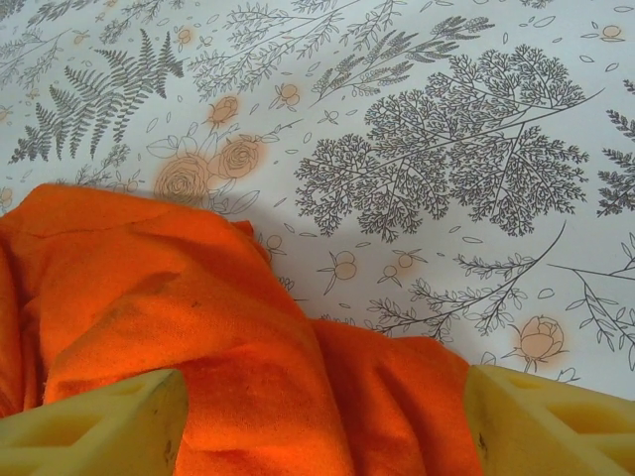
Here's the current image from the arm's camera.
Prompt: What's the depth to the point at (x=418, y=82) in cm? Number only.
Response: 21.9

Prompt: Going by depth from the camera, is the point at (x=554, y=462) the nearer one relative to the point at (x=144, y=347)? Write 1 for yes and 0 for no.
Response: 1

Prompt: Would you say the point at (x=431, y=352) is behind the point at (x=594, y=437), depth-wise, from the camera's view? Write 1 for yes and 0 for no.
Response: 1

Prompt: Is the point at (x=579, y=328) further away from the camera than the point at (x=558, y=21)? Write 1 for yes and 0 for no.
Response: 0

